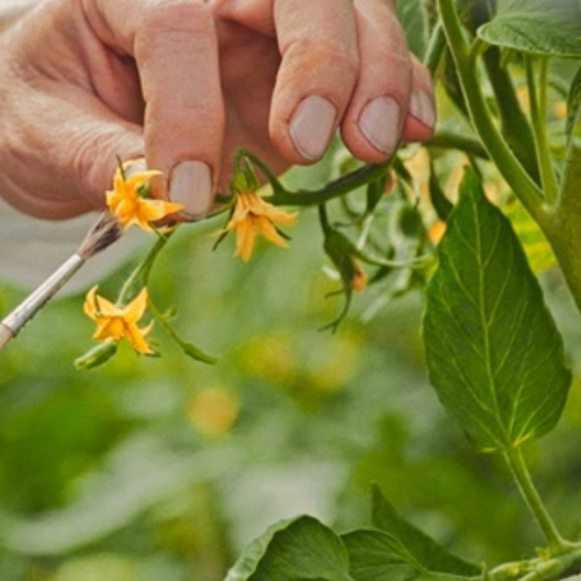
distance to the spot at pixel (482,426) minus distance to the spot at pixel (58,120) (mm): -126
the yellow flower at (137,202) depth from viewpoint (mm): 714
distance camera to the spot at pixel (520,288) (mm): 720
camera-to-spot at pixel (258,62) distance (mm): 831
